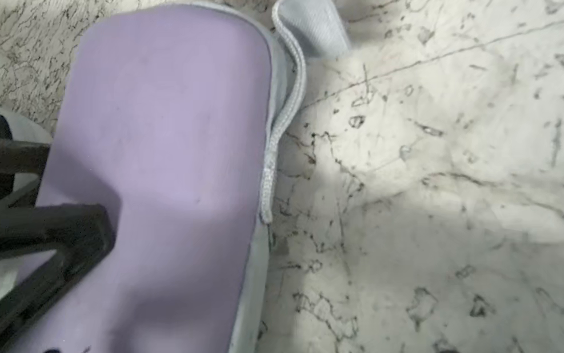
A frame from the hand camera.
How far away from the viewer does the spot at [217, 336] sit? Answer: 114 mm
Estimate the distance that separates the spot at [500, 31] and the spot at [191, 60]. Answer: 94 mm
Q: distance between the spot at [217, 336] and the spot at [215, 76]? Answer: 73 mm
